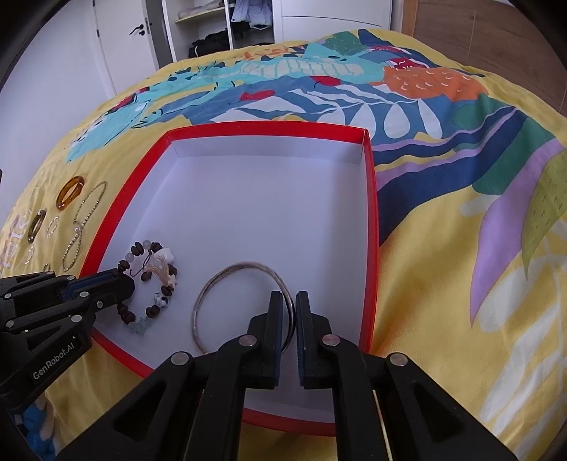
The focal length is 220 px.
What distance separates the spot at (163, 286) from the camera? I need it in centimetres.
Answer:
Estimated at 13.4 centimetres.
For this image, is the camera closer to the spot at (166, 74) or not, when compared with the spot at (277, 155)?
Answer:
no
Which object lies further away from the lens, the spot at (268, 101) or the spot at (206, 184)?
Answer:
The spot at (268, 101), by depth.
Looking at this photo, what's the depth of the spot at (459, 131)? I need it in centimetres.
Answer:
Looks like 19.6 centimetres.
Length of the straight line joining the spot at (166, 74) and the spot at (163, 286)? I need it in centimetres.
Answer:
Around 94.9 centimetres, point to point.
